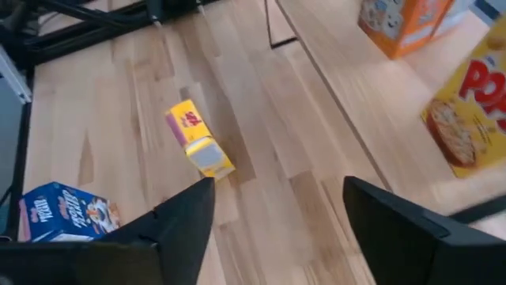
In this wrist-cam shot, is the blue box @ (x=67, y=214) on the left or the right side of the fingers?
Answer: left
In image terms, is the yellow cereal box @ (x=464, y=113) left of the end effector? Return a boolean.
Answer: false
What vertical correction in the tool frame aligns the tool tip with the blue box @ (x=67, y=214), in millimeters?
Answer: 136 millimeters down
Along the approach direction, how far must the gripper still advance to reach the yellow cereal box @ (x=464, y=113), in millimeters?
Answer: 101 millimeters
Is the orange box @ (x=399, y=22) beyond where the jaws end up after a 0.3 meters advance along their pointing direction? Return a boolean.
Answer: false
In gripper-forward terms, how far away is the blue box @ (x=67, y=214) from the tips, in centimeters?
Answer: 16.3 centimeters
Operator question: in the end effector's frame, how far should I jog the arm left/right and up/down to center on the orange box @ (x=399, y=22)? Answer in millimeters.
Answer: 130 millimeters to the right, 79 millimeters up
